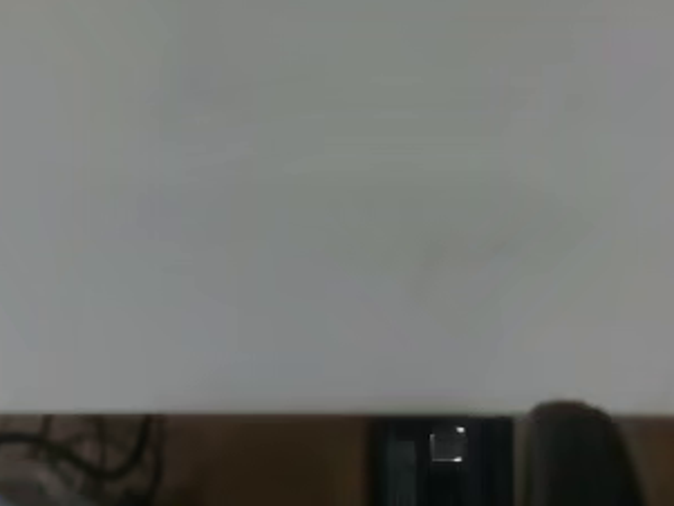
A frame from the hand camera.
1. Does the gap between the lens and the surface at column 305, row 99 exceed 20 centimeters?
yes
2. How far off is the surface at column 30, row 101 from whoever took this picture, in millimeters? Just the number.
405
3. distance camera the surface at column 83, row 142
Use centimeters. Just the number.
40.3
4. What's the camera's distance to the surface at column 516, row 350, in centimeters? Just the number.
39.2
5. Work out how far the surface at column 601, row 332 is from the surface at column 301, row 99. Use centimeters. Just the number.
11.0
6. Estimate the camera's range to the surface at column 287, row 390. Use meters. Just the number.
0.395
